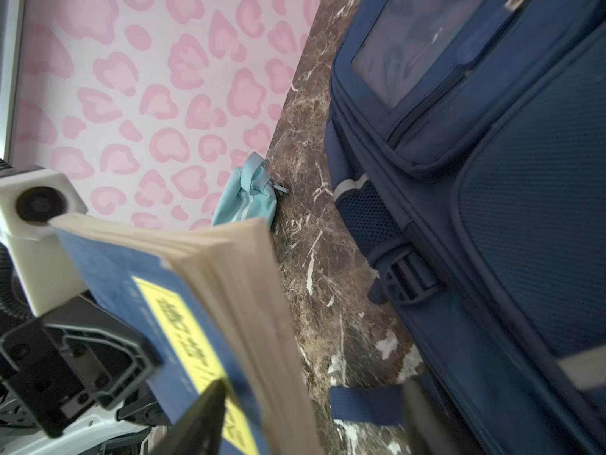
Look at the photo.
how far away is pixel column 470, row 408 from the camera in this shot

4.9 in

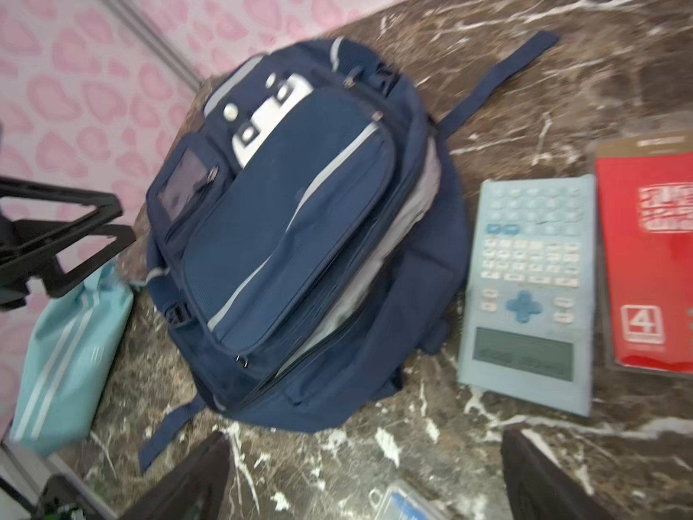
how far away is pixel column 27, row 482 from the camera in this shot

17.9 in

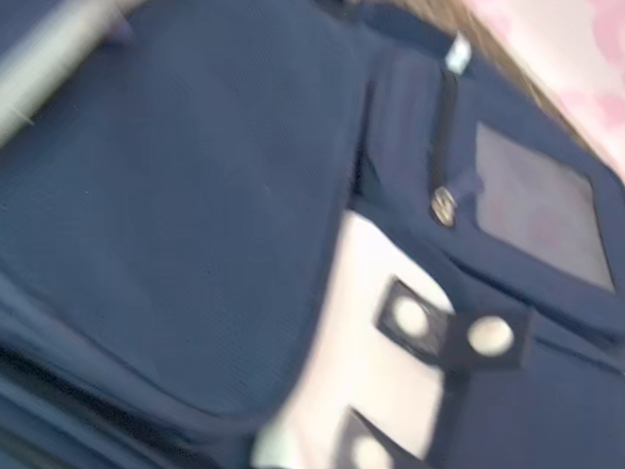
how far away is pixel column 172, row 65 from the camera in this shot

7.1 in

